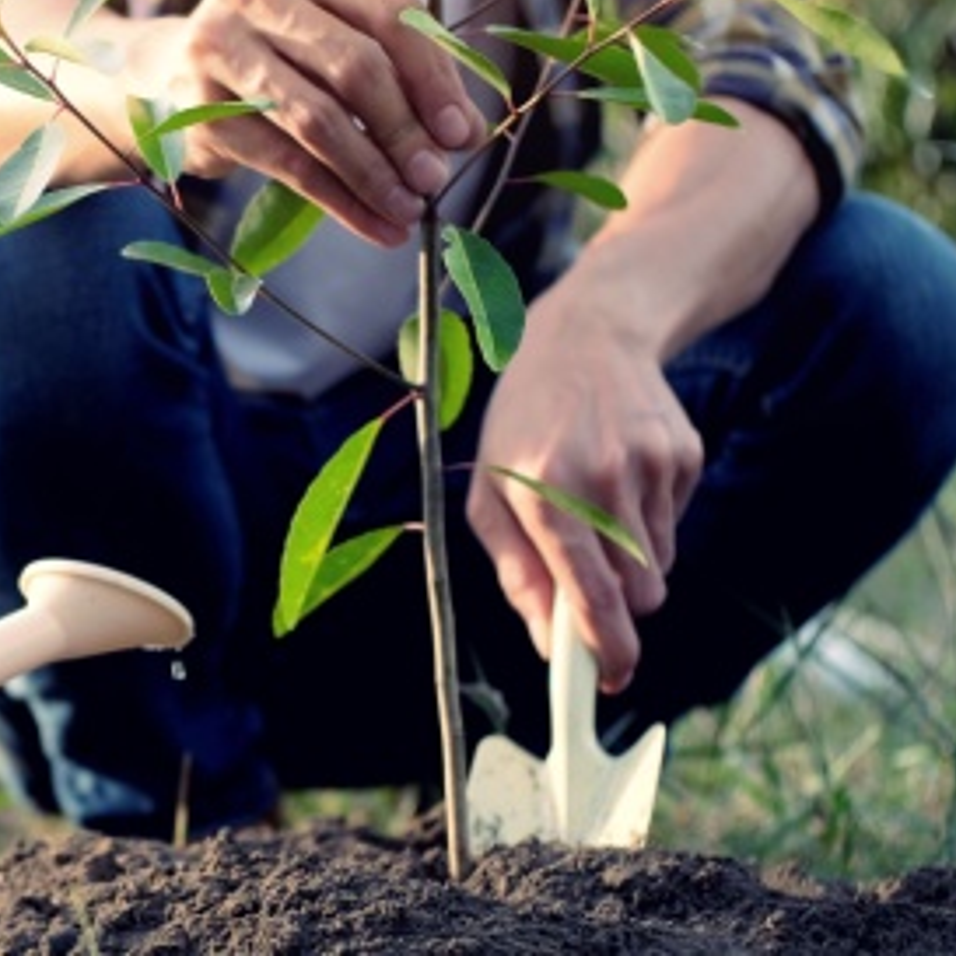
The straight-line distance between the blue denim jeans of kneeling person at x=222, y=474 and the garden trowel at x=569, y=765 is 0.30 meters.
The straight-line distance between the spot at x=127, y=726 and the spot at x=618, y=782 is 0.35 meters.
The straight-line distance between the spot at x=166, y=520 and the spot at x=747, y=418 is 0.31 meters.
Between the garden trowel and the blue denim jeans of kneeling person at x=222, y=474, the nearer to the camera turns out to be the garden trowel.
